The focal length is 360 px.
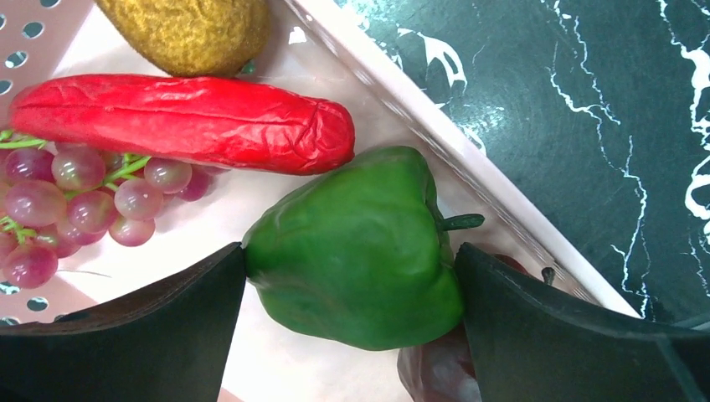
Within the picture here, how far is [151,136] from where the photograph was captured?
0.395 feet

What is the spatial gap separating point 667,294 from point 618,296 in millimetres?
114

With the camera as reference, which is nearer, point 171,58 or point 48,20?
point 171,58

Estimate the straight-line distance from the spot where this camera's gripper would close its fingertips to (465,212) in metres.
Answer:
0.07

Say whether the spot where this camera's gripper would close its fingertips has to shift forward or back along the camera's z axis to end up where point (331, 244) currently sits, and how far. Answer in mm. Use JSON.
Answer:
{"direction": "back", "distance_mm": 34}

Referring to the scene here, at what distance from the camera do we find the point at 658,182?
18.1 centimetres

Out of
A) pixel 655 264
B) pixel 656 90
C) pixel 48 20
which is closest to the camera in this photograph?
pixel 48 20

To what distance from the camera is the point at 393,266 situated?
111 mm

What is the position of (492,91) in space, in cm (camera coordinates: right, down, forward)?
(6.4, -5.3, 16.8)

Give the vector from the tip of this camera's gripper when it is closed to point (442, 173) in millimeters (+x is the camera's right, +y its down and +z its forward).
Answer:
(45, -34, 30)

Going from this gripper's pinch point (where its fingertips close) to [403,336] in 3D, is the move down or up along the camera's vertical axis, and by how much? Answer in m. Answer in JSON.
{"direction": "down", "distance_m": 0.027}

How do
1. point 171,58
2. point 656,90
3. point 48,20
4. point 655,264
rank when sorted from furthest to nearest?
1. point 655,264
2. point 656,90
3. point 48,20
4. point 171,58

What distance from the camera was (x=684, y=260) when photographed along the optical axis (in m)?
0.20

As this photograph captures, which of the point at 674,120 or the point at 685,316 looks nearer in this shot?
the point at 674,120

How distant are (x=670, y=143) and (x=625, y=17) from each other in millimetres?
65

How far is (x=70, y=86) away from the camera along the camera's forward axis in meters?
0.12

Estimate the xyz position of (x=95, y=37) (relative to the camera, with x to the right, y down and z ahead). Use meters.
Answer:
(-0.114, -0.074, 0.158)

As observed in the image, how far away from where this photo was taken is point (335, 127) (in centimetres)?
12.5

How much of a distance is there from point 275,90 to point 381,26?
0.07 m

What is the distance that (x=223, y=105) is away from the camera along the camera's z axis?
0.12 meters

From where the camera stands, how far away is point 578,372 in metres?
0.07

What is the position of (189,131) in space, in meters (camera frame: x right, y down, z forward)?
(-0.055, -0.024, 0.120)

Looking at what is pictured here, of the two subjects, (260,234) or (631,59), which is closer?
(260,234)

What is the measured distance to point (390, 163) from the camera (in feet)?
0.40

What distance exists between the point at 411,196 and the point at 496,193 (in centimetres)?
2.6

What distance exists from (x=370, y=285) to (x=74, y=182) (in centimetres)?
12.7

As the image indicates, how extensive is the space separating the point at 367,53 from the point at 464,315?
97mm
